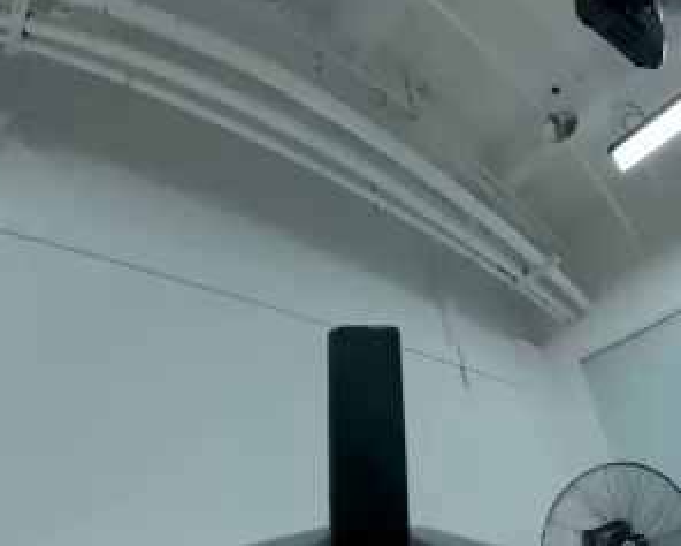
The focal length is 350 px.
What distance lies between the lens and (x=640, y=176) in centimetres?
253.1

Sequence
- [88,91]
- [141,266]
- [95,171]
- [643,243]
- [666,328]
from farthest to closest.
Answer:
[643,243] → [666,328] → [88,91] → [95,171] → [141,266]

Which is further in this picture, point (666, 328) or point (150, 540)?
point (666, 328)

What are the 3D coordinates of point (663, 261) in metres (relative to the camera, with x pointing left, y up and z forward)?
(-2.521, 0.216, 2.137)

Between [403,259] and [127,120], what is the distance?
168.6 centimetres

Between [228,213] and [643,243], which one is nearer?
[228,213]

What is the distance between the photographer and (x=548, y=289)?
230.9 cm

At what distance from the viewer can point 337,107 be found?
1.339 metres

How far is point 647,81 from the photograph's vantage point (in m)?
2.009

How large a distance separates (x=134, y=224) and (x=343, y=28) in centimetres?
179.1

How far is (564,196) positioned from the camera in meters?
2.786

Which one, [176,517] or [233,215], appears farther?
[233,215]

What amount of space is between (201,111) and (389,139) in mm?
744

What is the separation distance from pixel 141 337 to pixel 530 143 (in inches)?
109.68

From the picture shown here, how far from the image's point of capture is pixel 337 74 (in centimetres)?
187.0

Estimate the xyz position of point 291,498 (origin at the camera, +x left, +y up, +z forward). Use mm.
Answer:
(158, -659, 884)

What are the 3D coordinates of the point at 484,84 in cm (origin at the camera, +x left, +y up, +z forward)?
(-98.2, 137.8, 229.3)

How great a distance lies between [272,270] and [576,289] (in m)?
2.205

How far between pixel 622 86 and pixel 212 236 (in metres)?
2.984

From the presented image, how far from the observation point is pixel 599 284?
99.39 inches

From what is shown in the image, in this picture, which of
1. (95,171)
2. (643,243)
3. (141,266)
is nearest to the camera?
(141,266)

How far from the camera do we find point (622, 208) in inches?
102.09

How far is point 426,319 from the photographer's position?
6.446 feet
